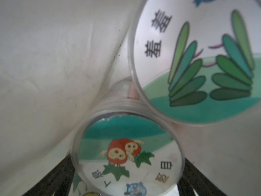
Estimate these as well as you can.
camera to the surface at 198,171 distance pls
Use cm. A rough figure will do.
Answer:
7 centimetres
camera to the leaf-lidded jar @ 208,59 distance pls
Use cm. A rough figure will do.
Answer:
6 centimetres
camera to the red-pictured jar @ 127,153 distance pls
Use cm. A rough figure will do.
Answer:
7 centimetres
camera to the surface at 241,47 distance pls
Use cm. A rough figure will do.
Answer:
5 centimetres
camera to the surface at 190,187 distance pls
Use cm. A rough figure will do.
Answer:
8 centimetres
camera to the surface at 147,189 distance pls
Use cm. A rough figure will do.
Answer:
8 centimetres
Tell me the distance from the viewpoint to the surface at 134,183. Use cm. A rough figure will do.
Answer:
8 centimetres
What is the depth value of the surface at 151,150? Use cm. A rough figure will do.
Answer:
7 centimetres
